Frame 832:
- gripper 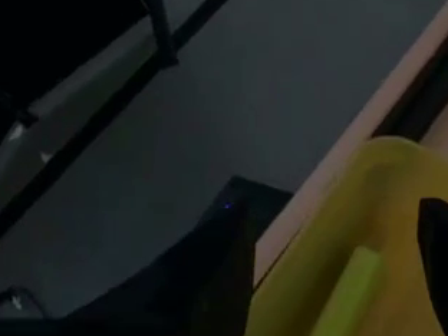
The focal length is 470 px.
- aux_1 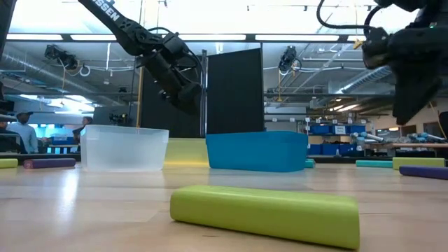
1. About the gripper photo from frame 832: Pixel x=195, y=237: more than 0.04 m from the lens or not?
yes
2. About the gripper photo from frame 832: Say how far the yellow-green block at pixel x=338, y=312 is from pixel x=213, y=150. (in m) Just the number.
1.12
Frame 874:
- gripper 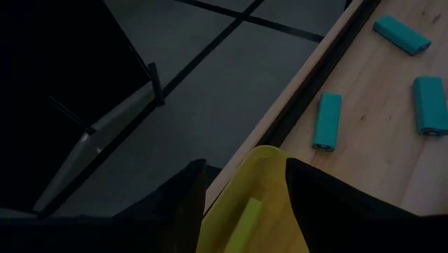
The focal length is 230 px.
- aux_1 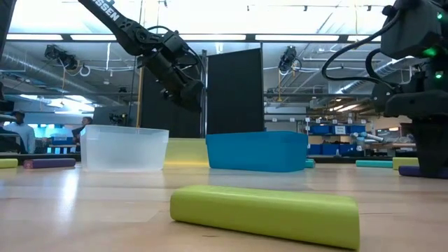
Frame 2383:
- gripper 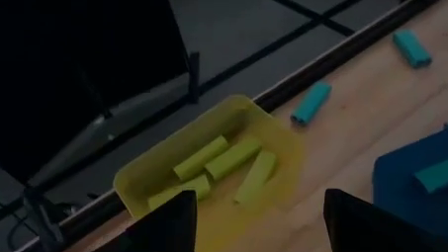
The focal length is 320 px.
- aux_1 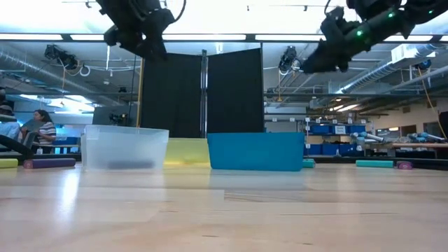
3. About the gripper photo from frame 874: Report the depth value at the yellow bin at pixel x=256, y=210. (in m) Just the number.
0.22
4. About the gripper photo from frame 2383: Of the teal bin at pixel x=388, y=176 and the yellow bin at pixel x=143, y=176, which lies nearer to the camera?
teal bin
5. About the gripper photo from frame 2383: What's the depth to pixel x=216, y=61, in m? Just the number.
1.97
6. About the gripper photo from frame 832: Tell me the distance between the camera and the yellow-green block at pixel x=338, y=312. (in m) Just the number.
0.21
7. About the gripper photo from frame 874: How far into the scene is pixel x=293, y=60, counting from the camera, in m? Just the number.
1.48
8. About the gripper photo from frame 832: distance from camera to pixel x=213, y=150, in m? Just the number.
1.32
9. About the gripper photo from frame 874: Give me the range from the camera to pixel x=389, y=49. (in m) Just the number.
0.32
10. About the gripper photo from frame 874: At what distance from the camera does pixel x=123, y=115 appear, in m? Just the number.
1.52
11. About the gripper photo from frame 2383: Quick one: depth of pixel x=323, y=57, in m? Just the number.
0.50
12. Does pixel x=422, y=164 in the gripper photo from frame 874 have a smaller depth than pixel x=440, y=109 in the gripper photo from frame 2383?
yes
